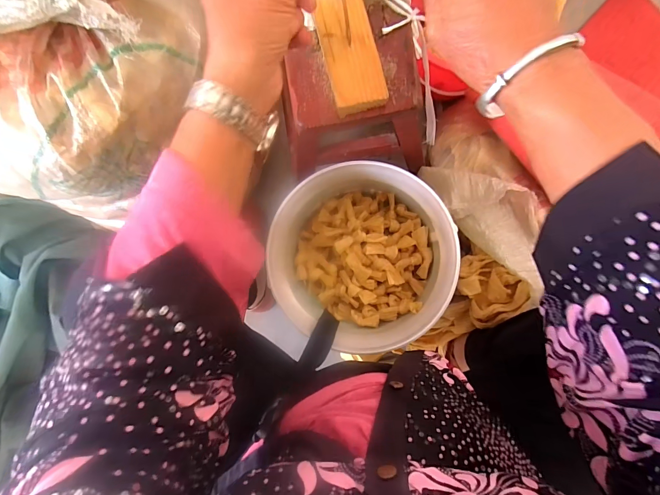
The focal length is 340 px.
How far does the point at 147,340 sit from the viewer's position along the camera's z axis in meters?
0.204

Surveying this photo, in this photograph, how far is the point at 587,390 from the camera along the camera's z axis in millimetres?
230

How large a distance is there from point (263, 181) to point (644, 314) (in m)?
0.625

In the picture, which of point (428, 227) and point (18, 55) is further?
point (428, 227)

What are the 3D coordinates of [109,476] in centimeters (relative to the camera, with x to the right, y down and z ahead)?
(-10.4, 10.8, 16.3)

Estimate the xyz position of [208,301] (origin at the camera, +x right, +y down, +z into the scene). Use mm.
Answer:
(-81, 36, 229)

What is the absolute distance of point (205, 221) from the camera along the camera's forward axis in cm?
21.5

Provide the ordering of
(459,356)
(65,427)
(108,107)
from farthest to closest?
(459,356) > (108,107) > (65,427)

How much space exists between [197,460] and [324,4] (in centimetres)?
36.1

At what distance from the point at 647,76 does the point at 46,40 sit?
0.969 m

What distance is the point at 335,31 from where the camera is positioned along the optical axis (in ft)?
0.951

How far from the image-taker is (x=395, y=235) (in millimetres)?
568

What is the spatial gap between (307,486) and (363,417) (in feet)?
0.283

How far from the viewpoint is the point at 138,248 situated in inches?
8.11

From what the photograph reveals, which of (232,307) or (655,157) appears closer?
(655,157)

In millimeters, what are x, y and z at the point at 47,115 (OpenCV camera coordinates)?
(-264, -124, 311)

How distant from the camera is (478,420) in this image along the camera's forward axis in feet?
1.039

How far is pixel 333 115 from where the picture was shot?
306 millimetres

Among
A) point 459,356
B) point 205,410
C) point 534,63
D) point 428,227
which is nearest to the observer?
point 534,63

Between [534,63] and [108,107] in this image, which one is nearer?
[534,63]

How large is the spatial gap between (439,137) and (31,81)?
1.792 ft

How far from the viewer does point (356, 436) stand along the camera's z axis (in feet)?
0.917

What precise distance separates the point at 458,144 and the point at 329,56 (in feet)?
1.161
